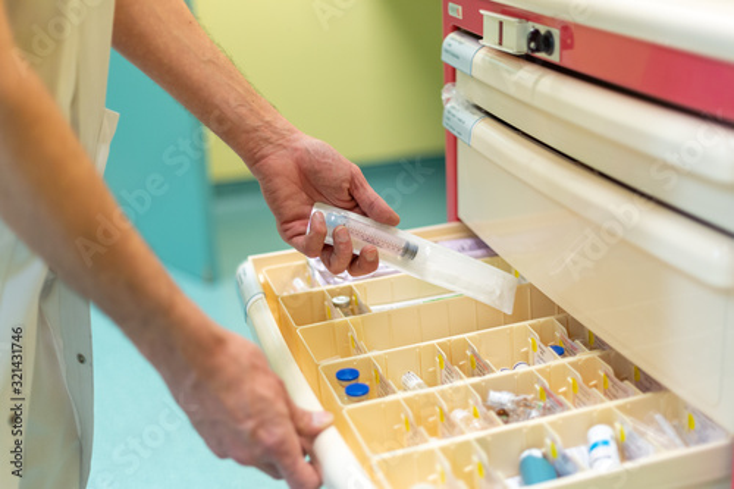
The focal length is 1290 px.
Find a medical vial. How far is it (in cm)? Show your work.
Pixel: (602, 448)
Endpoints: (598, 425), (605, 470)
Size in pixels = sqrt((605 - 598)^2 + (470 - 425)^2) = 46 px
True size: about 4.5 cm
Distance from the camera = focal length * true size / size in pixels = 1290 * 4.5 / 46 = 126.2 cm
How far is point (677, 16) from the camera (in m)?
1.173
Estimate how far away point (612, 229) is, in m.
1.301
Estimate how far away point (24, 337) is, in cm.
136.3
